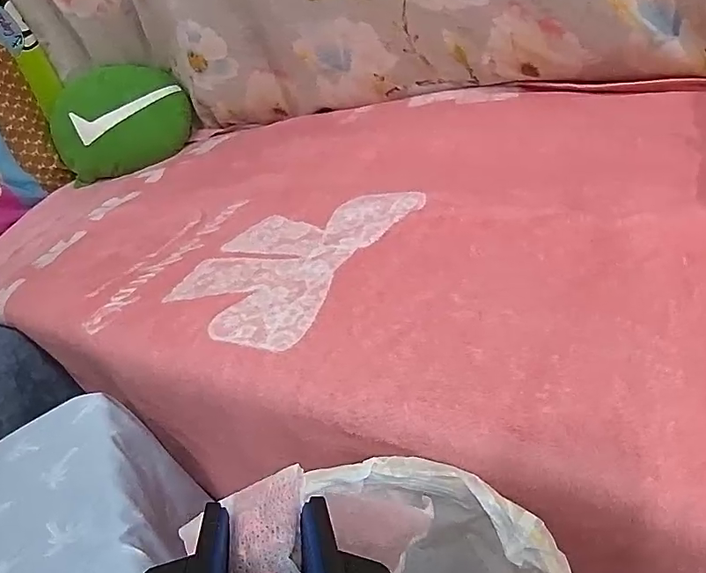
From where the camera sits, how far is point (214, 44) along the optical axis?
1.066 metres

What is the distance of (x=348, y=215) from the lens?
0.617 m

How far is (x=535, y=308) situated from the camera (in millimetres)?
400

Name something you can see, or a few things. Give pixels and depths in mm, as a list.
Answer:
- green cushion [121, 127]: 1181 mm
- pink blanket [482, 363]: 370 mm

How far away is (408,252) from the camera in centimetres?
51.7

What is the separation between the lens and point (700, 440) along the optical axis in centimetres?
26.5

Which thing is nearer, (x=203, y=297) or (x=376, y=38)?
(x=203, y=297)

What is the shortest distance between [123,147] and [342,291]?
938 mm

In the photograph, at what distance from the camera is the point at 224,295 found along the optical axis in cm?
53.9

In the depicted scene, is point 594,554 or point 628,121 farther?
point 628,121

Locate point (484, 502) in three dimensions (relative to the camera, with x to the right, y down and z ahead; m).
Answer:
(0.082, 0.124, 0.302)

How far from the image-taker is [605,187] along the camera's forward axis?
1.679ft

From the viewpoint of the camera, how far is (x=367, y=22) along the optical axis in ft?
2.923

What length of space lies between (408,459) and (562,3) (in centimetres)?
70.6

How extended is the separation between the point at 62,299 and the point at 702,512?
2.479 feet

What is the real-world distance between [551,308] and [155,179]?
86.9cm

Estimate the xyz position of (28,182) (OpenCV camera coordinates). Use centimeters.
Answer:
(-76.6, -28.7, 114.7)

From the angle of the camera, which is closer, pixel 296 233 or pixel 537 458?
pixel 537 458
